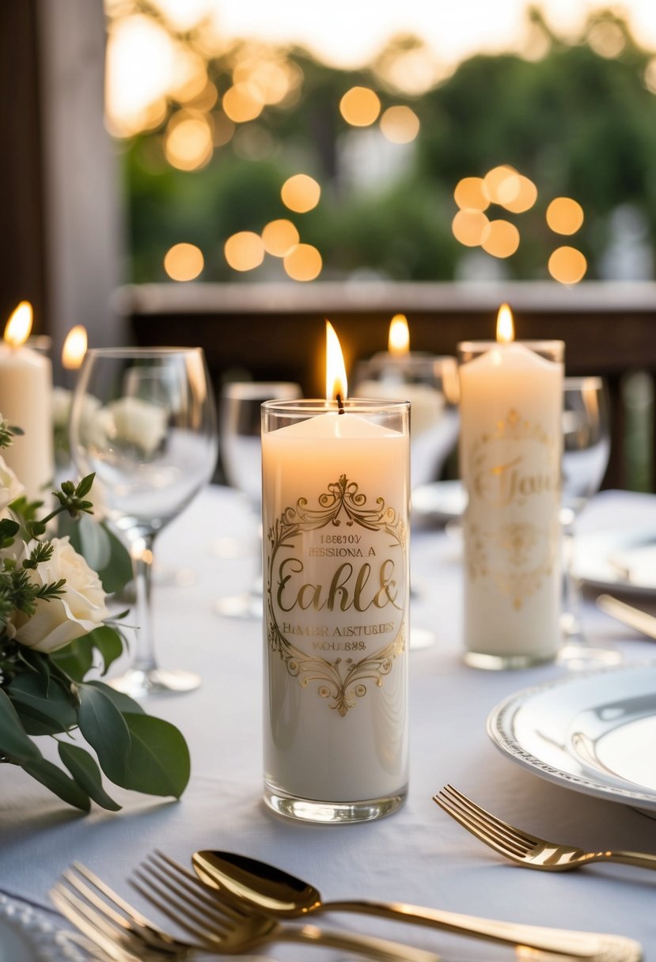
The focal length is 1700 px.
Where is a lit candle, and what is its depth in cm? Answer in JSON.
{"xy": [335, 602], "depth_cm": 75.4}
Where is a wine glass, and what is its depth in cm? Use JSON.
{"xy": [144, 466], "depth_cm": 98.0}
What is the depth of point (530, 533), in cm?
100.6
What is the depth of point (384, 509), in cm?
76.1
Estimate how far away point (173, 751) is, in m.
0.780
